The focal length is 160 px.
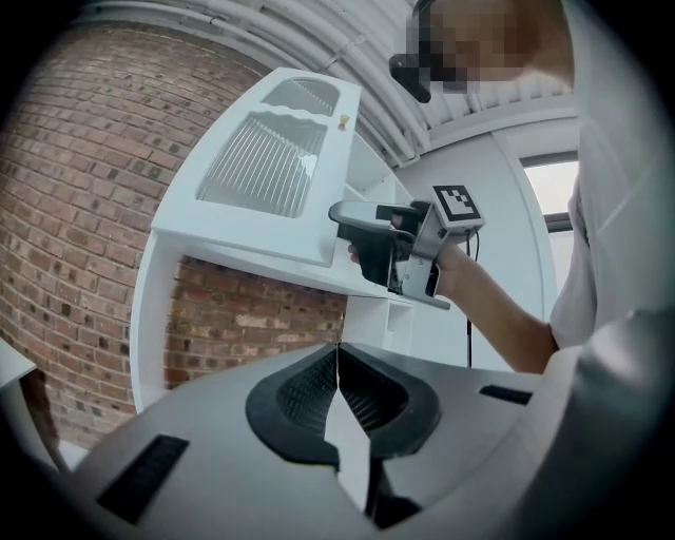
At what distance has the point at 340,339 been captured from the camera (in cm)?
85.2

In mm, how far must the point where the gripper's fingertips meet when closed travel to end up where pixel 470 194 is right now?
221

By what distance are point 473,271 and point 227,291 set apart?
2.127ft

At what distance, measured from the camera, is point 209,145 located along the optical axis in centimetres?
20.1

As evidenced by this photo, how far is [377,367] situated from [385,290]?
1.943 feet

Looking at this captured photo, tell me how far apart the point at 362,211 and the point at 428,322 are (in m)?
1.122

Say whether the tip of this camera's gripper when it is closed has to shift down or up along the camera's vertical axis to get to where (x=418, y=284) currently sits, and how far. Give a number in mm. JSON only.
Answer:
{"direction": "up", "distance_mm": 34}

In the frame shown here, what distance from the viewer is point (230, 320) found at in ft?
1.607

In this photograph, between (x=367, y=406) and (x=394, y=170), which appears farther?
(x=394, y=170)

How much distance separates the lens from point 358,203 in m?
0.190

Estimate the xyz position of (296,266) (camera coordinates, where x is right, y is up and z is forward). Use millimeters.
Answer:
(-88, 2, 342)

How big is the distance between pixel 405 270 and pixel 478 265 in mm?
104

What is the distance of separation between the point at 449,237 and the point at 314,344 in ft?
2.424

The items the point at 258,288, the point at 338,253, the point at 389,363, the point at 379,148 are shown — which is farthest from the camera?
the point at 379,148

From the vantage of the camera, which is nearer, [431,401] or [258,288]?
[431,401]

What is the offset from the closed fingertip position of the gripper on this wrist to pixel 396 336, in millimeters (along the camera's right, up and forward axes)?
(311, -326, 686)

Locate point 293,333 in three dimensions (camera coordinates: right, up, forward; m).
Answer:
(-0.193, -0.295, 0.661)

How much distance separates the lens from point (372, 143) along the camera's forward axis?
1.260 meters

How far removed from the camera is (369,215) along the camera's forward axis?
18.8 centimetres

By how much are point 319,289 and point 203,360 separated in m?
0.562

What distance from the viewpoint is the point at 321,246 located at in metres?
0.214

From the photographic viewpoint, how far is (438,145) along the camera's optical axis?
3.707 ft

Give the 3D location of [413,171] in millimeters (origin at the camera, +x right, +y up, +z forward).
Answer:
(774, 972, 1379)

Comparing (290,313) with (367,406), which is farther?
(290,313)

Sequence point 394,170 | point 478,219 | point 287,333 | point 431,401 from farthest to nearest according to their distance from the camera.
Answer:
point 394,170
point 287,333
point 478,219
point 431,401

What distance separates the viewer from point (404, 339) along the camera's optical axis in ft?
2.528

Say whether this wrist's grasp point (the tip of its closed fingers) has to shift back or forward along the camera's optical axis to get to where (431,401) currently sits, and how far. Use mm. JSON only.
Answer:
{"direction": "back", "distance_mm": 69}
